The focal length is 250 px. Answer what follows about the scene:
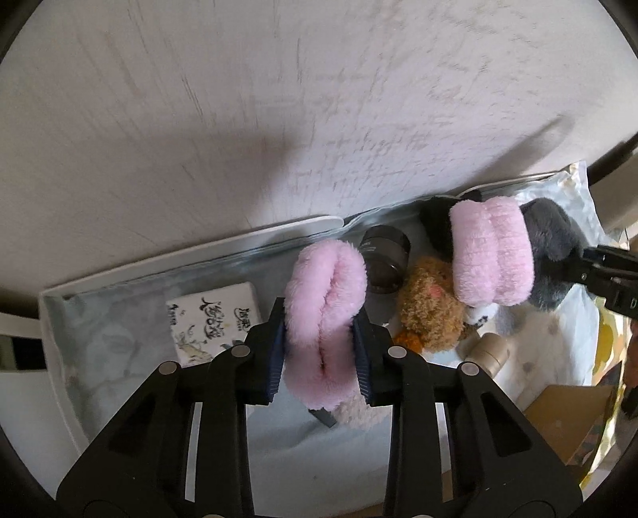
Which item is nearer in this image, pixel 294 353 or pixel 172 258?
pixel 294 353

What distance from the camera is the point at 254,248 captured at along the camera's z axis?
0.164 m

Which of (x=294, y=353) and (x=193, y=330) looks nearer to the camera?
(x=294, y=353)

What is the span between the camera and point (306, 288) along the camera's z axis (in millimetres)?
105

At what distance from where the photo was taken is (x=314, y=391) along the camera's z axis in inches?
3.93

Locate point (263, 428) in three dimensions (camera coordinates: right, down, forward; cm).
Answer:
(-3.6, 10.8, 12.9)

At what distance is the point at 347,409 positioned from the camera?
137mm

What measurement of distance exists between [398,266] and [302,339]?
0.093 metres

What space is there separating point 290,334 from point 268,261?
0.238 feet

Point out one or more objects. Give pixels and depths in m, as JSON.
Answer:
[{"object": "jar", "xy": [385, 259], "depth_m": 0.163}, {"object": "tissue pack", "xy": [213, 319], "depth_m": 0.145}, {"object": "cloth", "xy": [120, 339], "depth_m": 0.131}]

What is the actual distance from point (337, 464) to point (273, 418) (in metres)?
0.058

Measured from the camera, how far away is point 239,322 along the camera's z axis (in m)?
0.146

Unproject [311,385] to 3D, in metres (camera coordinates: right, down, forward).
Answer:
(-0.003, 0.055, 0.100)

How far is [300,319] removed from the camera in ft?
0.333

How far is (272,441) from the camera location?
12.7 cm

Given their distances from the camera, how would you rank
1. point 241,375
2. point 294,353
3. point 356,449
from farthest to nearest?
1. point 356,449
2. point 294,353
3. point 241,375

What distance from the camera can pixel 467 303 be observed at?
0.155m

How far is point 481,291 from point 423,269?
4.9 centimetres
